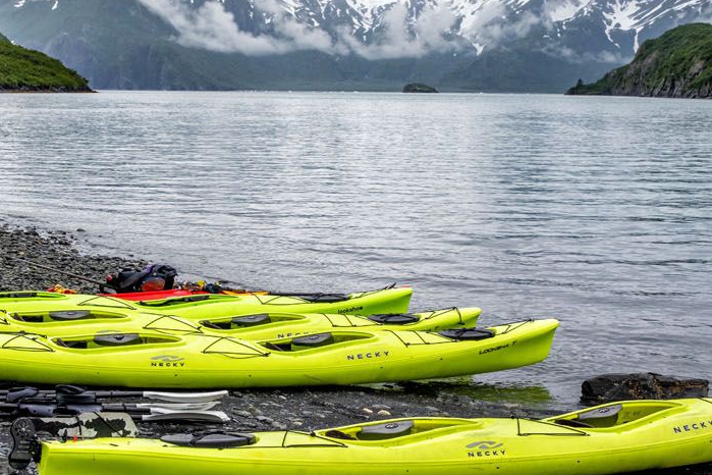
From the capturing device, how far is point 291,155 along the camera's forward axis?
55.8 m

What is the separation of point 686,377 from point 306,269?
10.1m

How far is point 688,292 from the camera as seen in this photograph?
1922 centimetres

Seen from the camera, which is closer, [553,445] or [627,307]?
[553,445]

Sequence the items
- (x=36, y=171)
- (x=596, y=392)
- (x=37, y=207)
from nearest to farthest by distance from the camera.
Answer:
(x=596, y=392) → (x=37, y=207) → (x=36, y=171)

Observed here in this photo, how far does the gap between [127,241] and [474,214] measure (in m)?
12.4

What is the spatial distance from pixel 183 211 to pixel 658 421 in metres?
22.3

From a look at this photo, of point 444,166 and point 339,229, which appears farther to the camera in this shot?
point 444,166

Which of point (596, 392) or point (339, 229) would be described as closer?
point (596, 392)

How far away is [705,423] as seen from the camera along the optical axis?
9873 mm

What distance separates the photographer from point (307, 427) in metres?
10.4

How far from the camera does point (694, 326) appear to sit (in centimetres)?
1645

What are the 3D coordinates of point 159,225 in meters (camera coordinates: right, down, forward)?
(-6.09, -0.36, 26.77)

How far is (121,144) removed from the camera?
2414 inches

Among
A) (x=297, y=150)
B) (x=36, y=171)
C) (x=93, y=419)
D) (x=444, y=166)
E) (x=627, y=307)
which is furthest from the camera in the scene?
(x=297, y=150)

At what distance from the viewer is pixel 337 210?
102 feet

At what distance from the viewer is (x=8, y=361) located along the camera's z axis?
35.5 feet

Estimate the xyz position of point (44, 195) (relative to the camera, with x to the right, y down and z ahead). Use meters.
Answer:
(-11.79, -1.60, 32.54)

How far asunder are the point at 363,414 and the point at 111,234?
15.5m

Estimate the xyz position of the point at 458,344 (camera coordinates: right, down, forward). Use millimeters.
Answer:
(1460, 1522, 12514)

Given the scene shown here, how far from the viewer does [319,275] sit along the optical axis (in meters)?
20.3

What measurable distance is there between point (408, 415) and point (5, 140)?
52.8m

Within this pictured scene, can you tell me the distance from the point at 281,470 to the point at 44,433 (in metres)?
2.39
